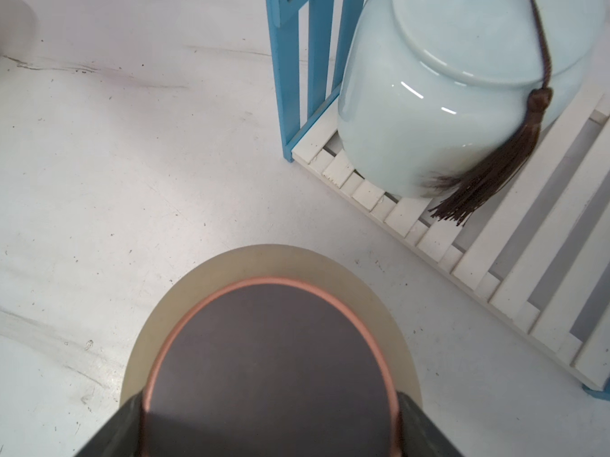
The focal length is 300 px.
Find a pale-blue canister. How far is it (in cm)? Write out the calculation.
Position in the image: (433, 86)
Opposite edges: (354, 30), (561, 112)
Size in the image = √((561 − 354)² + (112 − 30)²) = 223 px
Actual size ≈ 11.4 cm
Distance = focal length × actual size ÷ size in the image = 300 × 11.4 ÷ 223 = 15.3 cm
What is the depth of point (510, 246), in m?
0.245
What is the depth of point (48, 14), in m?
0.348
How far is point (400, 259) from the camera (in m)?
0.250
